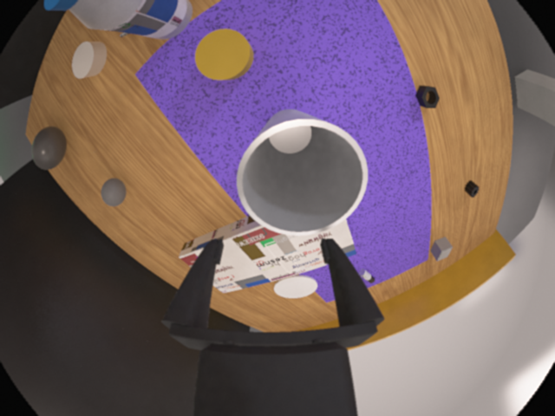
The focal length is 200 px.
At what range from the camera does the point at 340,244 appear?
252 mm

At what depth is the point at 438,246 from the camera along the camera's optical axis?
29.3cm

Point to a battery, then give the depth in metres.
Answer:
(367, 276), 0.335 metres

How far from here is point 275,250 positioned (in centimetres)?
25.6

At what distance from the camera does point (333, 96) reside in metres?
0.170

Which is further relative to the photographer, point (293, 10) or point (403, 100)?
point (403, 100)

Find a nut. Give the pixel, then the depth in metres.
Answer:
[431, 99], 0.155 metres

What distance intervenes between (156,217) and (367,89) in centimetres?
32.3

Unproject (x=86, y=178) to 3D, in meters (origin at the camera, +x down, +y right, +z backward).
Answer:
(-0.048, -0.314, -0.212)

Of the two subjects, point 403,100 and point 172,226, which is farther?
point 172,226

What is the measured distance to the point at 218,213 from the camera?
0.844 ft

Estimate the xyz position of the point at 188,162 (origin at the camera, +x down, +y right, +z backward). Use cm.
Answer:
(-5.4, -10.5, -21.1)

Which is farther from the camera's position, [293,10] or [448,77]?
[448,77]

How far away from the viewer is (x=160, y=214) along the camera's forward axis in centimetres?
25.7

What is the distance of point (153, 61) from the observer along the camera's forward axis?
0.136 meters

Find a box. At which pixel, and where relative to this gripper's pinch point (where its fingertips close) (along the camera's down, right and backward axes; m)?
(264, 253), offset (0.040, -0.015, -0.139)

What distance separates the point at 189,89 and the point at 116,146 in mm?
131

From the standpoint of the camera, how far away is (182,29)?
11.8 centimetres

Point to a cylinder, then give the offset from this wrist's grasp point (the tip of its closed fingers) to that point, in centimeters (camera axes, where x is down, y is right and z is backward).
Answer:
(224, 55), offset (-14.5, -4.0, -0.2)

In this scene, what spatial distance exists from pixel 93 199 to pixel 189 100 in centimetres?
25.9

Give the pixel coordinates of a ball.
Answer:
(114, 191)

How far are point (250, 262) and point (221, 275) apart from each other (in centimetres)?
6.2

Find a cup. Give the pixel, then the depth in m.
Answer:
[301, 175], 0.170 m
